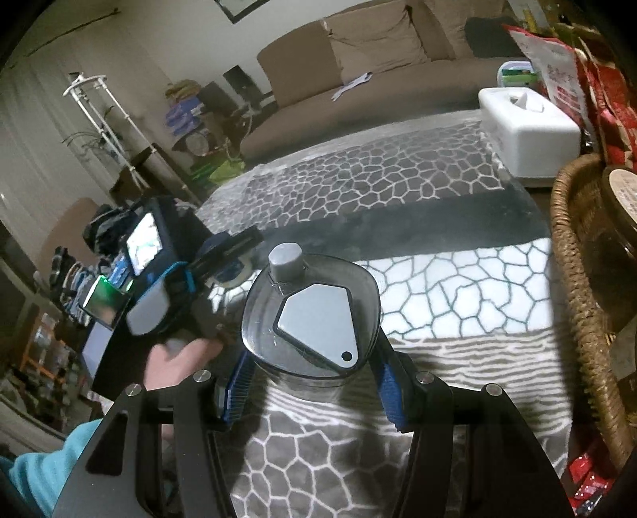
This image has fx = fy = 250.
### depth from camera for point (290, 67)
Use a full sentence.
The camera is separated from point (290, 67) by 122.0 centimeters.

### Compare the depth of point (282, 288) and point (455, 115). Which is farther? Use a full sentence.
For point (282, 288) versus point (455, 115), the deeper object is point (455, 115).

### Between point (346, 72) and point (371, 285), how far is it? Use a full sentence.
The segment joining point (371, 285) and point (346, 72) has a length of 147.1 centimeters.

